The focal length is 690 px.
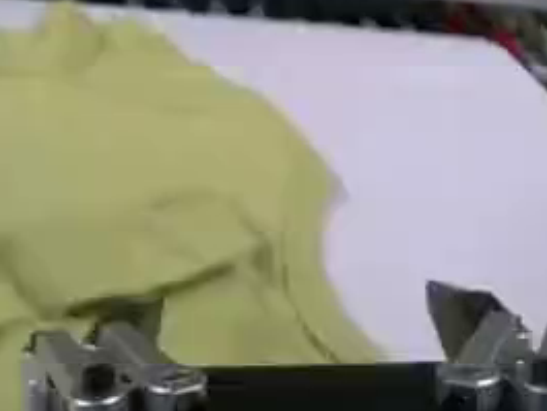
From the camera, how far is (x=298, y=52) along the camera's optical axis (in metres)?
0.548

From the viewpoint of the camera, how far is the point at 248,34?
1.855 ft

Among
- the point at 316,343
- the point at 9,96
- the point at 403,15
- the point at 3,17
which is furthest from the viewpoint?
the point at 403,15

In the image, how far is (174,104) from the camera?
0.440 m

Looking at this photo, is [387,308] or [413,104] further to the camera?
[413,104]

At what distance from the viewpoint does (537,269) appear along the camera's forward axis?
345 millimetres

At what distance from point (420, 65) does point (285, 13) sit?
739mm

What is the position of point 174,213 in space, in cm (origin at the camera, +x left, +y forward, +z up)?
(4.8, 33.5, -0.4)

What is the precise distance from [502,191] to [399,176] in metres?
0.063

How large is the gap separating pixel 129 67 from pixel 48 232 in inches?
8.20

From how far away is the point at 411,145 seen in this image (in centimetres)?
43.9

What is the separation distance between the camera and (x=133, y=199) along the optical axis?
347 millimetres

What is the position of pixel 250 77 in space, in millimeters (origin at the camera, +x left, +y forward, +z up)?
(16, 493, 93)

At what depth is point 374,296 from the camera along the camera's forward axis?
1.026 ft

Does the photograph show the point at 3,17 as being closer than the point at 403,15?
Yes

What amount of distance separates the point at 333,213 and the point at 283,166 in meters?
0.048

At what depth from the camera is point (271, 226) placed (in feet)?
1.131

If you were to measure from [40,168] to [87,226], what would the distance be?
65mm

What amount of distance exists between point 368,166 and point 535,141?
5.47 inches

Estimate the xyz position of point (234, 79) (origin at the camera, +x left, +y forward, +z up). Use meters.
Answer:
(0.028, 0.489, 0.091)

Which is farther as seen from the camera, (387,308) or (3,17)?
(3,17)

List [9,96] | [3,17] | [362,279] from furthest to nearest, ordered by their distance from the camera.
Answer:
1. [3,17]
2. [9,96]
3. [362,279]

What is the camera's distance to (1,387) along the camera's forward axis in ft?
0.796
